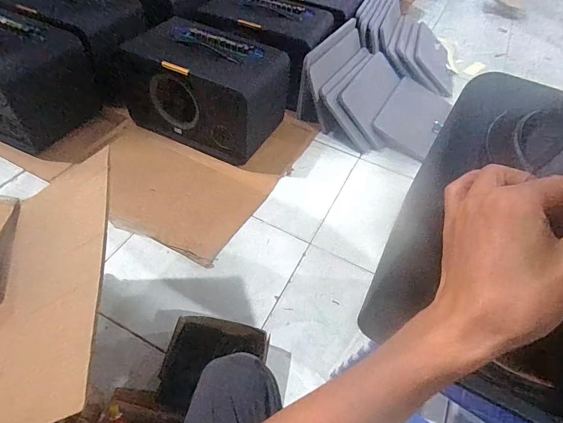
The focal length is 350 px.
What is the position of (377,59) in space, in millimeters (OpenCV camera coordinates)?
(359, -568, 1325)

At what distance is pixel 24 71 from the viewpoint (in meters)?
0.983

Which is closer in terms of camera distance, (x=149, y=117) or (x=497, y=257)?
(x=497, y=257)

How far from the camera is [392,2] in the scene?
5.002 ft

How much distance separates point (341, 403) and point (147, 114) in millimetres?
1124

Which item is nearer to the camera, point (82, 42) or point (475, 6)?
point (82, 42)

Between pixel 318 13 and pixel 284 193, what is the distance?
0.689m

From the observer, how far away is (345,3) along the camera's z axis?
4.446 ft

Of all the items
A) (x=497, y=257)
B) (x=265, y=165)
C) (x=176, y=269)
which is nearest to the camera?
(x=497, y=257)

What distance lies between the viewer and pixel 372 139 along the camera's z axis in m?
1.186

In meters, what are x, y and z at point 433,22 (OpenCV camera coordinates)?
(0.808, -1.004, 1.889)

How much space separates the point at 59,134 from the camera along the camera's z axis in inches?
42.56

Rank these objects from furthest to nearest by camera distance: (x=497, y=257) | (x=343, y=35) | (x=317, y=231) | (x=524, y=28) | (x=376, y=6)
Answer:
(x=524, y=28) → (x=376, y=6) → (x=343, y=35) → (x=317, y=231) → (x=497, y=257)

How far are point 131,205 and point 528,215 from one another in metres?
0.879

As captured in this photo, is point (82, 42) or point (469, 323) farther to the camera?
point (82, 42)

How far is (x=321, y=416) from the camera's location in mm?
230

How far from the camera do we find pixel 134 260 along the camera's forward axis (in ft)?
2.783

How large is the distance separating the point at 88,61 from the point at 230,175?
55.9cm

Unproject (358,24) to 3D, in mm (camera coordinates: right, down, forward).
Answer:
(287, -696, 1320)

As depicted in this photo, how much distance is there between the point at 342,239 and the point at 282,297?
236mm

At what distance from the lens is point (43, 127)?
40.93 inches

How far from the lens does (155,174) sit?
39.98 inches

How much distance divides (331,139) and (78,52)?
32.33 inches
